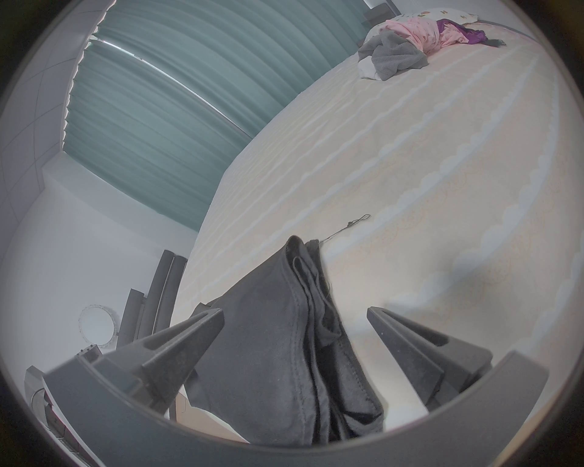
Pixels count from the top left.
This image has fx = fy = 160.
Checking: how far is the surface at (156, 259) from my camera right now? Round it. About 185 cm.
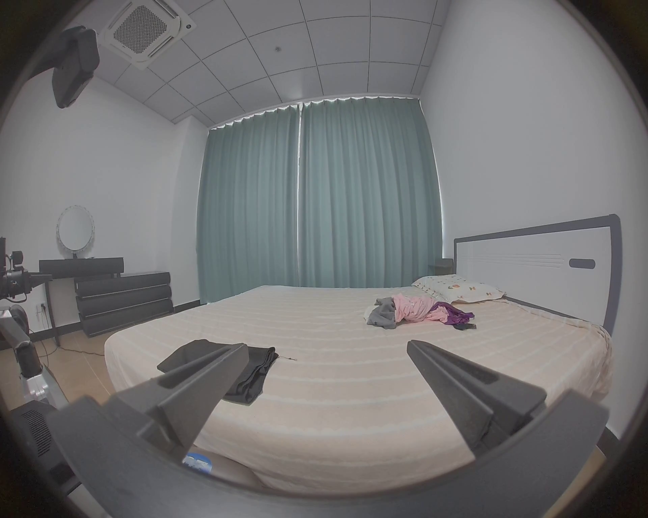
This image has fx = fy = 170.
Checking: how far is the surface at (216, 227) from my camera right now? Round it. About 225 cm.
